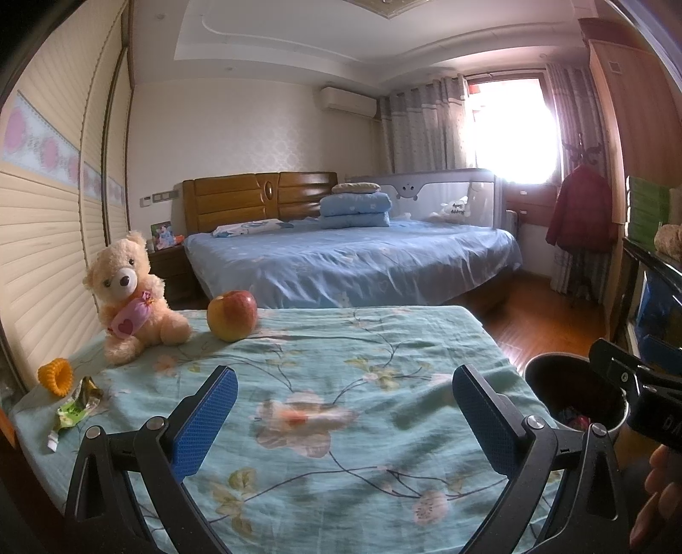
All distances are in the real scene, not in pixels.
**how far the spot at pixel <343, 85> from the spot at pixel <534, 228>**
roughly 268.6 centimeters

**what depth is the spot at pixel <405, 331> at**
roughly 42.1 centimeters

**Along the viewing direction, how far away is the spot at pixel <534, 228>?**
roughly 198.9 centimeters

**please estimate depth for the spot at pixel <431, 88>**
roughly 227.2 centimeters

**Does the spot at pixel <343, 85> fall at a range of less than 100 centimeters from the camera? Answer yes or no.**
no

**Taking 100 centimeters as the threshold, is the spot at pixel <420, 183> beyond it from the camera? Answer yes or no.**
yes

